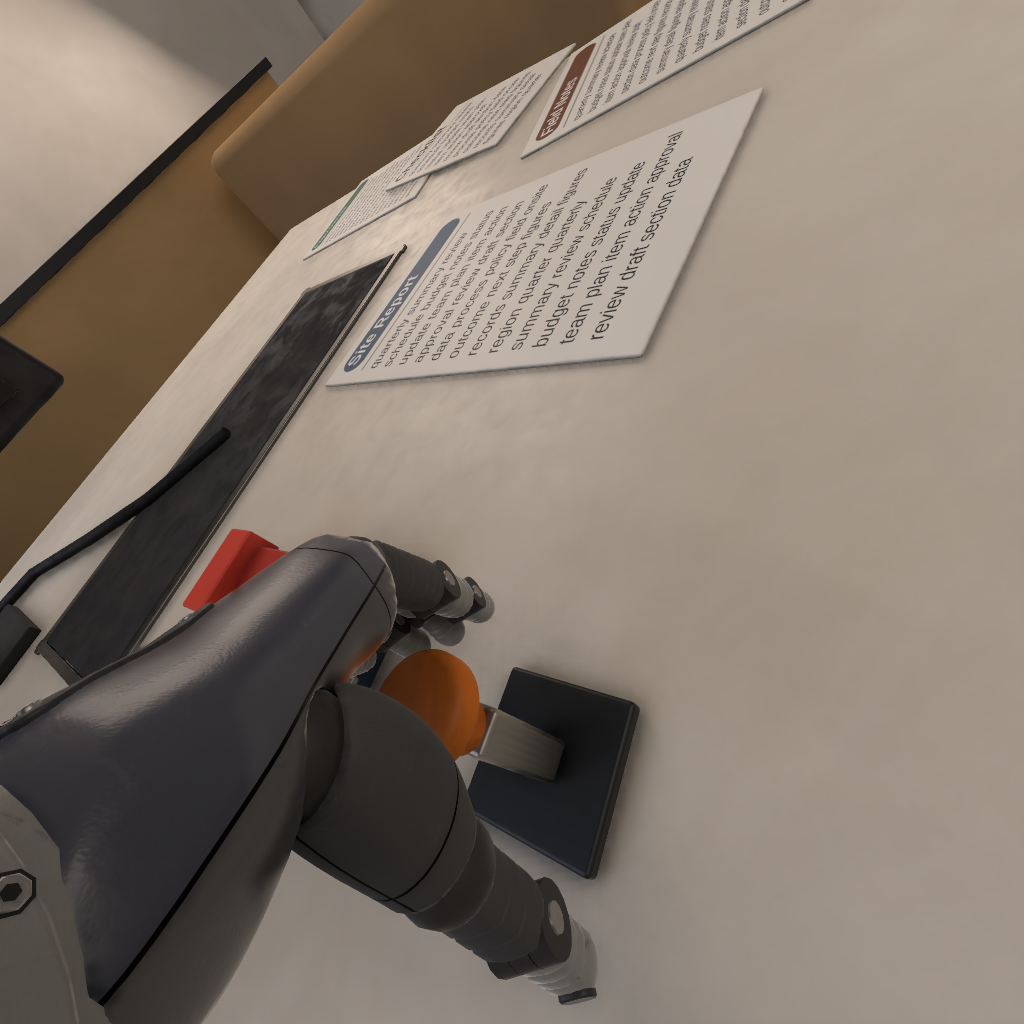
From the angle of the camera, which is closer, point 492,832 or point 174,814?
point 174,814

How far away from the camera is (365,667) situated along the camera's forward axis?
0.674 feet

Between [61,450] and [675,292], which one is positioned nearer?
[675,292]

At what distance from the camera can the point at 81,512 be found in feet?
2.785

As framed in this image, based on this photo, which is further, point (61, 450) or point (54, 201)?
point (54, 201)

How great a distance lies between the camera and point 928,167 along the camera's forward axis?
0.872 feet

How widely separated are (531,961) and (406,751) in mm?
69

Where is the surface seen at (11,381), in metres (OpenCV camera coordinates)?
(-0.643, -0.168, 0.653)

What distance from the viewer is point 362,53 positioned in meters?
1.078

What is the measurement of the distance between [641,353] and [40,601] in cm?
85.7

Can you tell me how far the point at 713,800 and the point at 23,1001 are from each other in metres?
0.174

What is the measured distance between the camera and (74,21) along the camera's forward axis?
1766 millimetres

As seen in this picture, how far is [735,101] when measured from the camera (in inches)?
15.90

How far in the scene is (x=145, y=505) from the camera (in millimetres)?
650

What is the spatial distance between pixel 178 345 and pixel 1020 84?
1.886m

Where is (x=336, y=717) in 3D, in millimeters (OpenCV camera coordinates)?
(-31, 37, 91)

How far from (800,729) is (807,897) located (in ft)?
0.149

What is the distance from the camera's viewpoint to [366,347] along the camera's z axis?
1.791 feet

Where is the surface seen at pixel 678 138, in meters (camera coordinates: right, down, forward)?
(0.138, -0.310, 0.422)

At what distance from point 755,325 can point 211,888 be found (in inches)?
11.98

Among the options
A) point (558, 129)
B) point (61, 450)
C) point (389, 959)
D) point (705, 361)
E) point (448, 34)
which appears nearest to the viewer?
point (389, 959)

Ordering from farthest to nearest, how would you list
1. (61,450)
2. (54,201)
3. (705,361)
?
(54,201)
(61,450)
(705,361)

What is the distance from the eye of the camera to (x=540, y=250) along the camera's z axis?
0.447 meters
